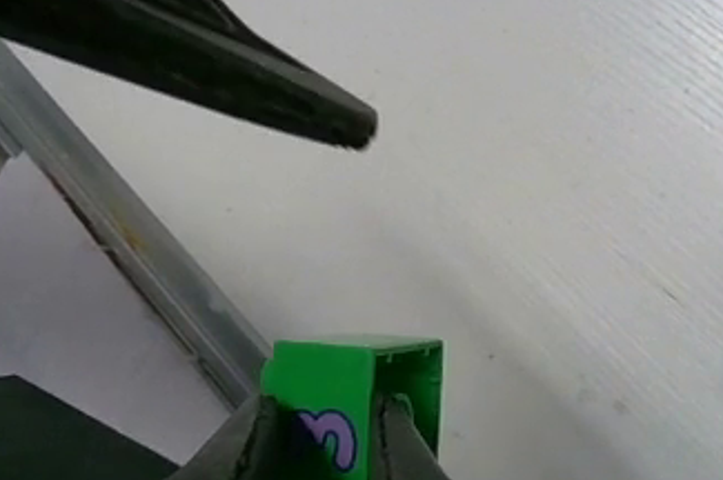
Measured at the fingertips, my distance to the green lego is 0.007 metres.
